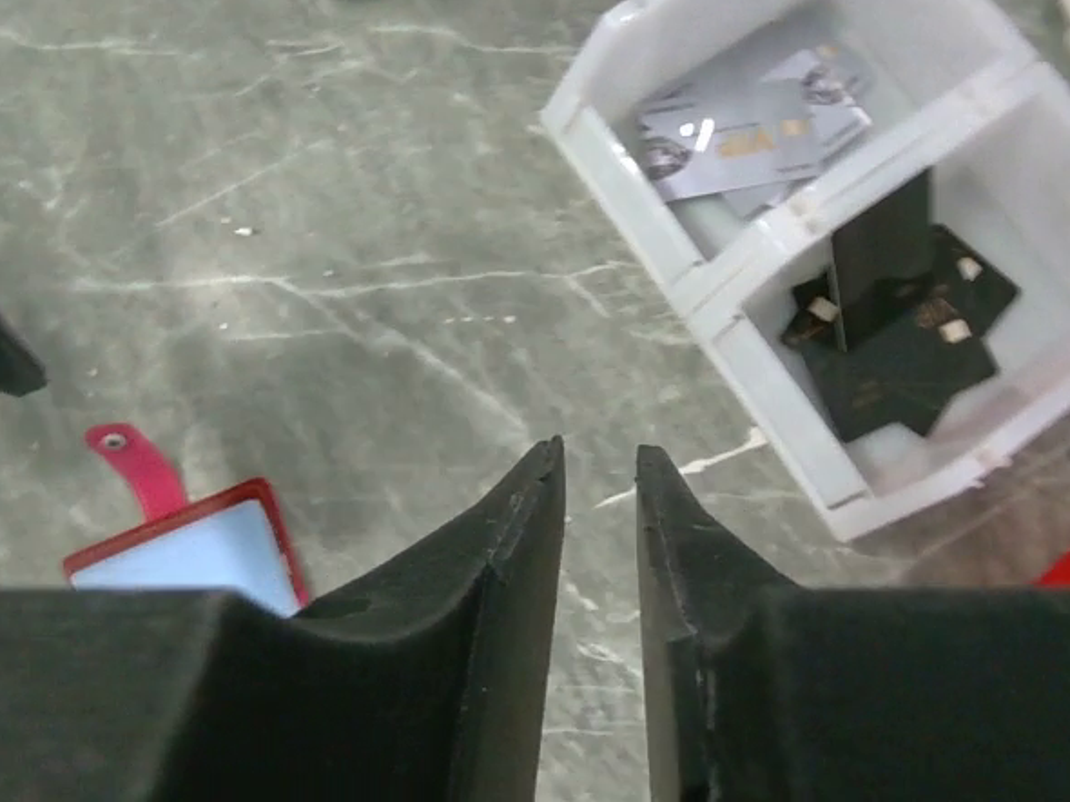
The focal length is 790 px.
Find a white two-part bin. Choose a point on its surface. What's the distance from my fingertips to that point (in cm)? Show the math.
Where the fingertips would meet: at (596, 462), depth ≈ 14.9 cm
White two-part bin: at (1047, 202), depth ≈ 36.2 cm
Ahead = object depth − fingertip depth = 36.2 − 14.9 = 21.3 cm
Right of the fingertips ≈ 20.0 cm
Down from the fingertips ≈ -9.3 cm
Distance = √(ahead² + right² + down²) = √(21.3² + 20.0² + (-9.3)²) = 30.7 cm
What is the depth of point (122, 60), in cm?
41.9
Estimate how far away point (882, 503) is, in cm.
32.4
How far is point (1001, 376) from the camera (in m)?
0.380
